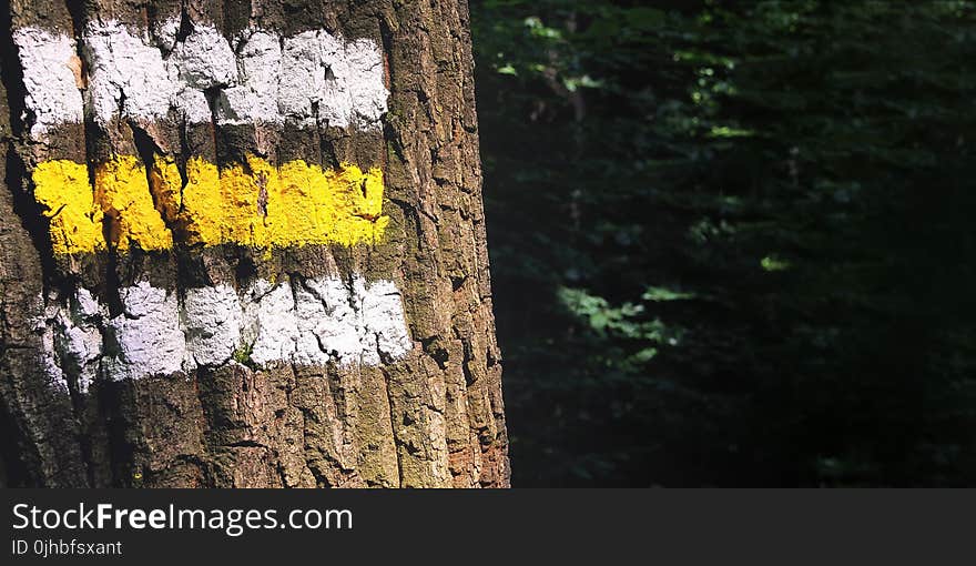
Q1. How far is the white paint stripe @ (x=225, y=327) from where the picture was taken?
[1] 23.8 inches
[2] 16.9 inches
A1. 2

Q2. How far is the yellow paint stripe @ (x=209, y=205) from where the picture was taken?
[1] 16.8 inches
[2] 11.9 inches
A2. 1

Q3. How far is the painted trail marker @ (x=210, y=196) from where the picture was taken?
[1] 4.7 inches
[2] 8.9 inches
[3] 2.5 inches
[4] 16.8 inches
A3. 4

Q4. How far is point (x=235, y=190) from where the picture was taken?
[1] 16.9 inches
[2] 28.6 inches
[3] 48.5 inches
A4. 1

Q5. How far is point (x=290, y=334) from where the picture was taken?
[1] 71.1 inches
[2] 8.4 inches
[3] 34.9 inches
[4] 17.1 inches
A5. 4

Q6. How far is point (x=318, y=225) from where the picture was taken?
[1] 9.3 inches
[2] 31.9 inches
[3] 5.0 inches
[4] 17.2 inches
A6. 4

